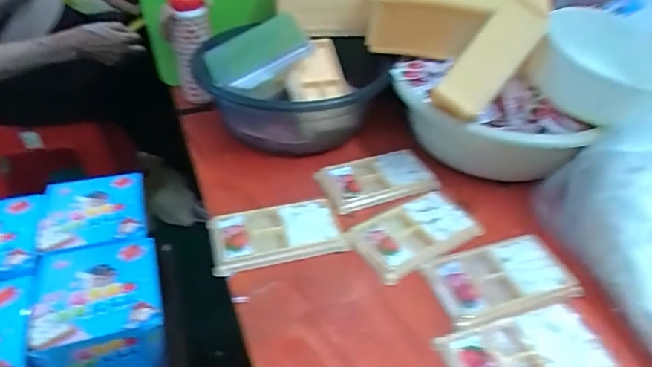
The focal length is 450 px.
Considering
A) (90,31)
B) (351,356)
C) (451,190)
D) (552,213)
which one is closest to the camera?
(351,356)

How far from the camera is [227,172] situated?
58.6 cm

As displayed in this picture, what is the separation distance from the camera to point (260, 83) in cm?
61.1

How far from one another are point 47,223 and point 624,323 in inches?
29.35

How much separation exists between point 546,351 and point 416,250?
0.482 ft

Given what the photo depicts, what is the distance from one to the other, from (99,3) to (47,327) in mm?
761

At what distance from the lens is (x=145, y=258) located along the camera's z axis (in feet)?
2.15

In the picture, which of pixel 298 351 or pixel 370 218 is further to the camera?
pixel 370 218

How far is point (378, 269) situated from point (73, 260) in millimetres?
443

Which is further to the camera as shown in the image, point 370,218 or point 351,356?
point 370,218

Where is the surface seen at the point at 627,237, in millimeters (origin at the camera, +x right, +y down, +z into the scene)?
(283, 51, 427)

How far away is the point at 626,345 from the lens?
40.1cm

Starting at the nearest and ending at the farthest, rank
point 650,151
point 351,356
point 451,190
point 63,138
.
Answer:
point 351,356 → point 650,151 → point 451,190 → point 63,138

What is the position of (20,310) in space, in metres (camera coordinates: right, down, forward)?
(-0.384, 0.160, 0.570)

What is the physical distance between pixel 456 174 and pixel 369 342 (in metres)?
0.27

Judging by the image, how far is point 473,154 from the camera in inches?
21.17

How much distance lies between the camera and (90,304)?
0.57 m

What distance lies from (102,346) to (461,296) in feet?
1.43

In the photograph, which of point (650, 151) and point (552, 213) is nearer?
point (650, 151)

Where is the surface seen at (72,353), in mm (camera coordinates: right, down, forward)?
(-301, 202, 540)

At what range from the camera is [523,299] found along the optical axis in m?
0.43

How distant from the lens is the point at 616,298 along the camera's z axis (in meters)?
0.43

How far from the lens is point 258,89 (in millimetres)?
620
